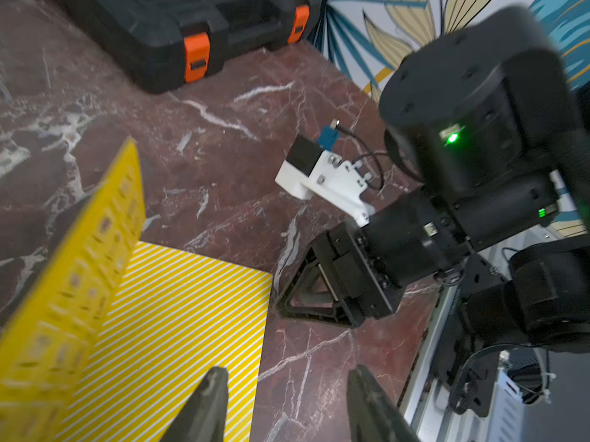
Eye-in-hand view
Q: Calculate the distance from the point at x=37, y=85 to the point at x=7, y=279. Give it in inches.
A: 8 inches
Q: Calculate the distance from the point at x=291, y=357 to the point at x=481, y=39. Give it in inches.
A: 10 inches
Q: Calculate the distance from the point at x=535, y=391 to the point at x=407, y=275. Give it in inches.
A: 12 inches
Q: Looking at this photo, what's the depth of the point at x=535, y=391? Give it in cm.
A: 36 centimetres
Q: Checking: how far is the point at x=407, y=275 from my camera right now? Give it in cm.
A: 20 centimetres
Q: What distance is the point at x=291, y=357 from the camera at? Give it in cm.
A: 28 centimetres
